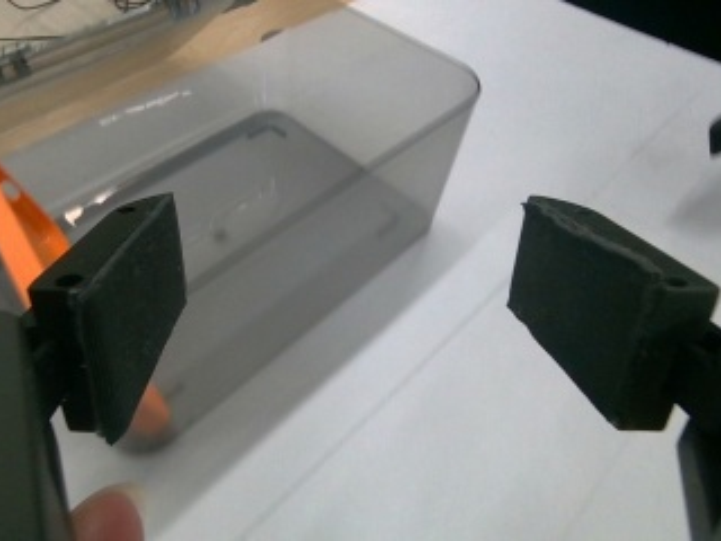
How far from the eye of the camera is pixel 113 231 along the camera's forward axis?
8.7cm

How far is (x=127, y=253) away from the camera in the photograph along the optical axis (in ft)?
0.270

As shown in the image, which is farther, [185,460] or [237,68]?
[237,68]

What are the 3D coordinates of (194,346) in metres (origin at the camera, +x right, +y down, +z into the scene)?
(-0.062, 0.028, 0.178)

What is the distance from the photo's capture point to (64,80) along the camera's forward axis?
0.813 feet

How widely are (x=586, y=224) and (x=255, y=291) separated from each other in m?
0.124

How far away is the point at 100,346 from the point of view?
0.241ft

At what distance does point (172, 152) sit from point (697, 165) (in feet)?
1.250

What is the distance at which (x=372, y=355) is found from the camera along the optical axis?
0.833 ft

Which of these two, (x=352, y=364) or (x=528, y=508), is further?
(x=352, y=364)

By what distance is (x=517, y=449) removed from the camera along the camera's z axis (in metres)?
0.234

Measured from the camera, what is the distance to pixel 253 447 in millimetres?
218

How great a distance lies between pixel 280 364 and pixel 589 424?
153 millimetres

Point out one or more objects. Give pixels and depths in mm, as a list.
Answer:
- box [289,170]: 331 mm

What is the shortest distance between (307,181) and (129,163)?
0.399 ft

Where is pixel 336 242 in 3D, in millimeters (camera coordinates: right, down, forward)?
(-11, -12, 215)

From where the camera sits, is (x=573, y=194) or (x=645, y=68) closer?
(x=573, y=194)

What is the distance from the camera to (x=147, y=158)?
0.323 meters
